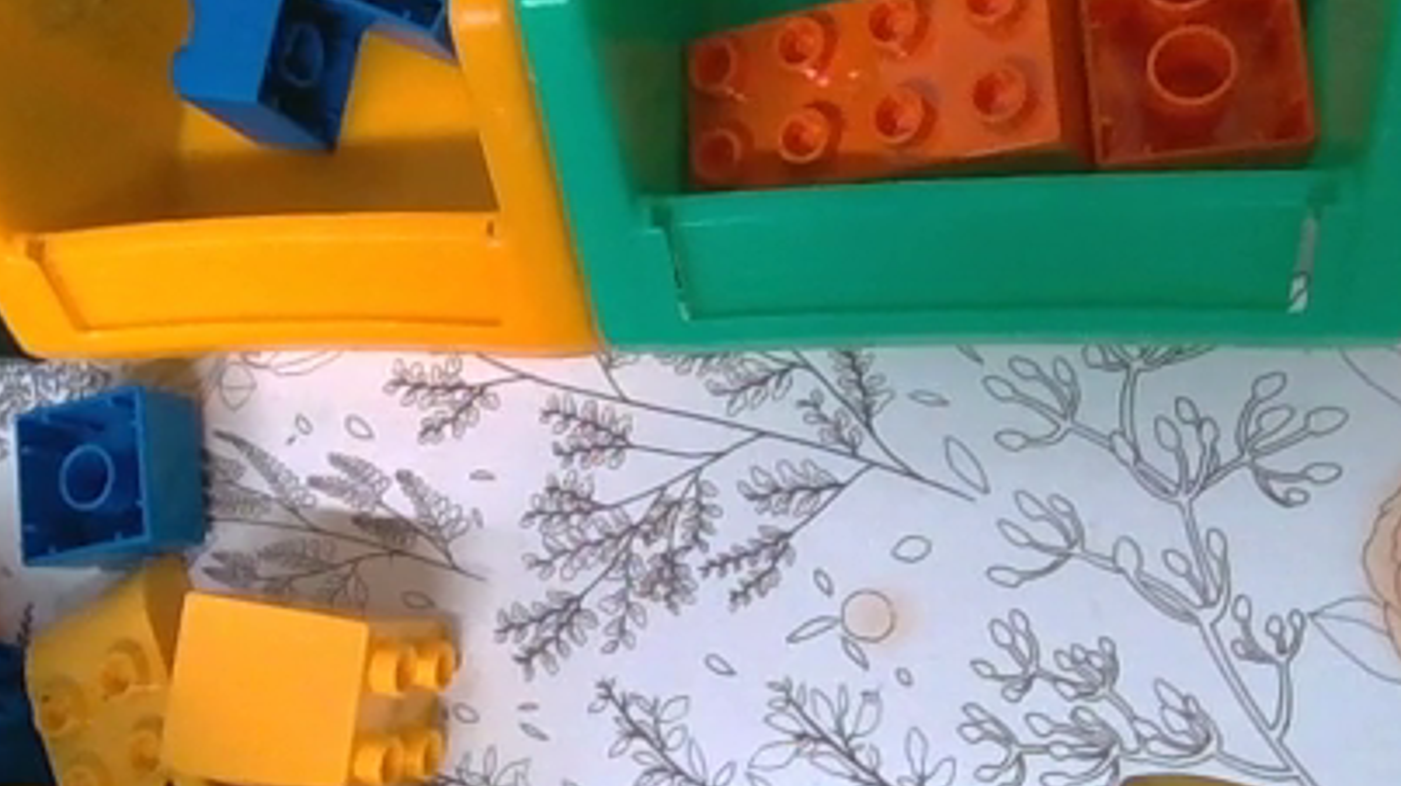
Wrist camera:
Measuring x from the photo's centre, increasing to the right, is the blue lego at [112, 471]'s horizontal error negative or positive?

negative

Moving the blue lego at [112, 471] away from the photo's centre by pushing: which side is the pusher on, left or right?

right

